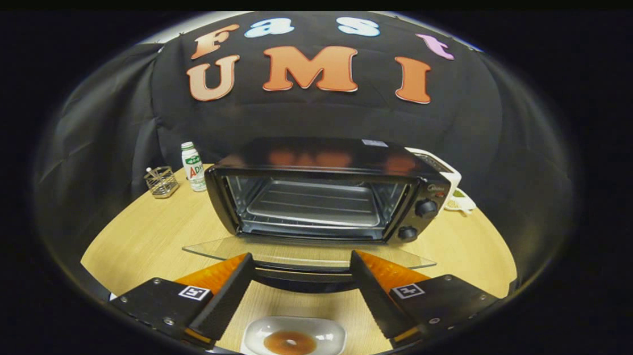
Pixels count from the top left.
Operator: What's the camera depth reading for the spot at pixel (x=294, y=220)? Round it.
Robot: approx. 12in
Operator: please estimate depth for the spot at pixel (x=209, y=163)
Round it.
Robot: approx. 38in
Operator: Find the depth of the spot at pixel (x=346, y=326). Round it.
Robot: approx. 7in
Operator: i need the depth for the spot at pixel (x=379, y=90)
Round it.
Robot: approx. 27in
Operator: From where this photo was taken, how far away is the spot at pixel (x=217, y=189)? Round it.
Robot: approx. 10in
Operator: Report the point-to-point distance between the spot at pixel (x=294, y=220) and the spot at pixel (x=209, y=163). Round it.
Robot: approx. 36in
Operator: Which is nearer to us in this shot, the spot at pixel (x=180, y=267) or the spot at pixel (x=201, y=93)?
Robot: the spot at pixel (x=180, y=267)
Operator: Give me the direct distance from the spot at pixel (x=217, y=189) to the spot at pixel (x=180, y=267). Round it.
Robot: approx. 8in
